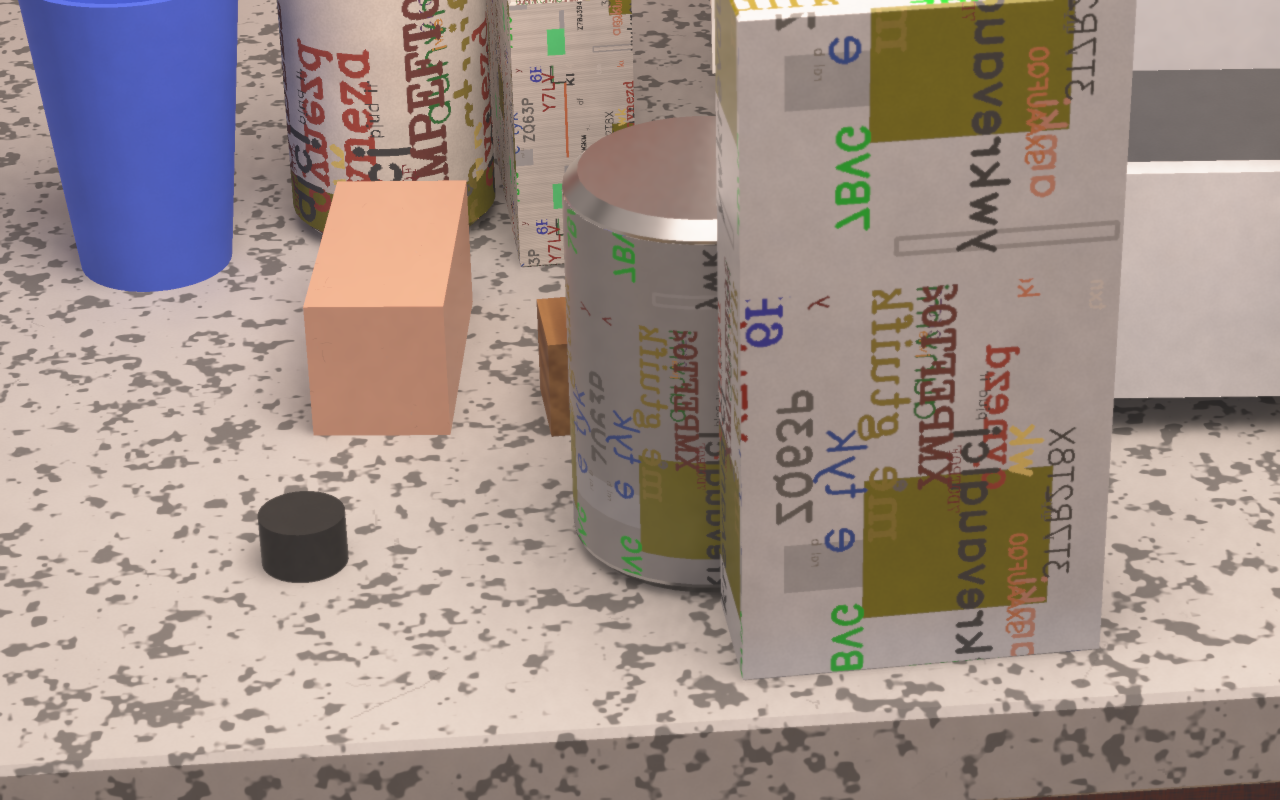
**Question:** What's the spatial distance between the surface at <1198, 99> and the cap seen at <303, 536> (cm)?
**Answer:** 40.0 centimeters

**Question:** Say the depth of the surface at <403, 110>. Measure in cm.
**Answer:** 100.0 centimeters

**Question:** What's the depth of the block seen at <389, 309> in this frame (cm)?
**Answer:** 89.8 centimeters

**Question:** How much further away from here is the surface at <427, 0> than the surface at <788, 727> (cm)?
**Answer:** 20.1 centimeters

